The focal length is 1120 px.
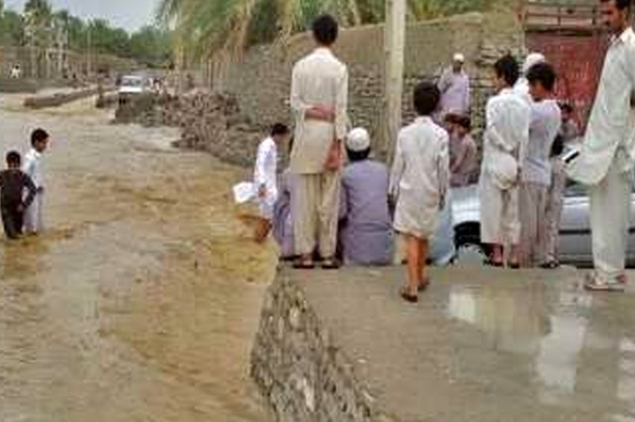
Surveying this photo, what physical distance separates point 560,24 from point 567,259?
8670 millimetres

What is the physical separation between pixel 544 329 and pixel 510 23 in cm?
931

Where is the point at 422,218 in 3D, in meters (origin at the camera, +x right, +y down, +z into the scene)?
(0.64, 0.04, 6.89)

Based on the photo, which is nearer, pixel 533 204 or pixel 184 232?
pixel 533 204

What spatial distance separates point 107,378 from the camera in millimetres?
8323

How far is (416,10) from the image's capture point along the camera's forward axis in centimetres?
2467

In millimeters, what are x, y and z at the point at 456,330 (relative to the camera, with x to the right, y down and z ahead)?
(771, 664, 6233)

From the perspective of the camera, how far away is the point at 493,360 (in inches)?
222

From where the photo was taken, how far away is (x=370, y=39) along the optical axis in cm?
1887

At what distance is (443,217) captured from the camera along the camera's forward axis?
28.3 feet

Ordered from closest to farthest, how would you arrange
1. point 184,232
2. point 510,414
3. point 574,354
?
point 510,414 < point 574,354 < point 184,232

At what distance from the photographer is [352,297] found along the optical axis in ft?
22.7

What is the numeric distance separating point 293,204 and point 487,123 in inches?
58.3

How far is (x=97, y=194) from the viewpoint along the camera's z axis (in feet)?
67.5

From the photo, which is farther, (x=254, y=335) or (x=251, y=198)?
(x=251, y=198)

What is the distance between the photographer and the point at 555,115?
310 inches

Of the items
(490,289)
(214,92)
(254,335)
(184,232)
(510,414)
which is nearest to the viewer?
(510,414)

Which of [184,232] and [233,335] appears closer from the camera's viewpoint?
[233,335]

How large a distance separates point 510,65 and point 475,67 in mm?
7336

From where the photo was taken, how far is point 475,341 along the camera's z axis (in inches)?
237

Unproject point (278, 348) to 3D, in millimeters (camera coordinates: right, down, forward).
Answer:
(-266, 935, 7615)

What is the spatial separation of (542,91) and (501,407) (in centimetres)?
350

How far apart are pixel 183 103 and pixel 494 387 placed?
112 ft
